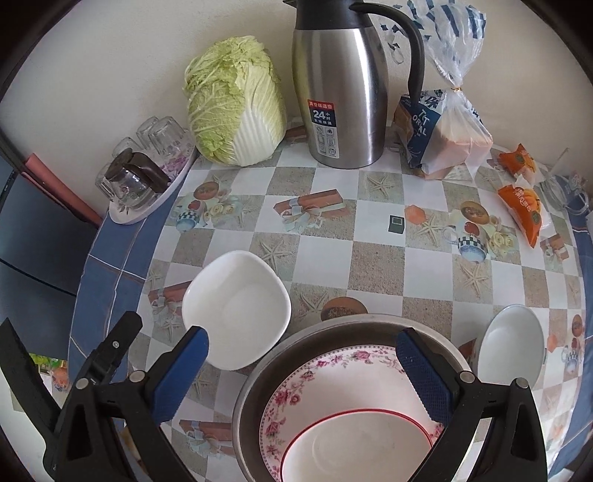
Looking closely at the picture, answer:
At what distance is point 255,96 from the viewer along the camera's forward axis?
0.228 metres

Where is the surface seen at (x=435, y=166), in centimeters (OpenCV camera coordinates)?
(18.1, -12.8, 24.8)

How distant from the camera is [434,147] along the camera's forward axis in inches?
8.75

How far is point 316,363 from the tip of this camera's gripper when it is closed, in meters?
0.076

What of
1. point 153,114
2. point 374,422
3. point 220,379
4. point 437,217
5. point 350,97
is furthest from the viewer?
point 153,114

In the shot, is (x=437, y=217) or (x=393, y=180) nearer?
(x=437, y=217)

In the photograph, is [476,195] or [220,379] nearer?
[220,379]

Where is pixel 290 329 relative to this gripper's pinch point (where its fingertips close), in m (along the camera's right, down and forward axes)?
(-0.013, 0.042, 0.125)

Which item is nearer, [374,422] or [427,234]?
[374,422]

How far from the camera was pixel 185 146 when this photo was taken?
40.7 cm

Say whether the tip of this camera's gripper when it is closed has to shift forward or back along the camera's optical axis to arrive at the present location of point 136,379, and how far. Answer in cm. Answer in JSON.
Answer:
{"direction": "back", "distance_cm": 7.0}

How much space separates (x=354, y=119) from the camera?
244 millimetres

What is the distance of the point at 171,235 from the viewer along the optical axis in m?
0.339

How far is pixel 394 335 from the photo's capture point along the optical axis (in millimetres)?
183

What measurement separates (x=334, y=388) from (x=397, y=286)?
13.5cm

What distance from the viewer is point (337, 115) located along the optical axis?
0.238m

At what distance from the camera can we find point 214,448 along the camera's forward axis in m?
0.208

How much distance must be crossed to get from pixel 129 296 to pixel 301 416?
0.339 meters

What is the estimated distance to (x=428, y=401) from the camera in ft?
0.223

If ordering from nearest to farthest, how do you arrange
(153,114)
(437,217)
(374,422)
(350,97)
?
(374,422) < (350,97) < (437,217) < (153,114)

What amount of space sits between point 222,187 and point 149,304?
0.229 m

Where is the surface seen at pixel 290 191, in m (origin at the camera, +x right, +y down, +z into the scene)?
(-0.015, -0.104, 0.325)

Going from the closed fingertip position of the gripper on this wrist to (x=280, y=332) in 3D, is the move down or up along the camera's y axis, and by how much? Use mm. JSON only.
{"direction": "down", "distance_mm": 26}

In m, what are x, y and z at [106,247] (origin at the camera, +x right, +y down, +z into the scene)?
(-0.444, -0.033, 0.379)

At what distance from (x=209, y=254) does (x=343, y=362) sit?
234 mm

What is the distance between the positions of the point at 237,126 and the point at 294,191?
127 mm

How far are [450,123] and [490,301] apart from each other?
22.9cm
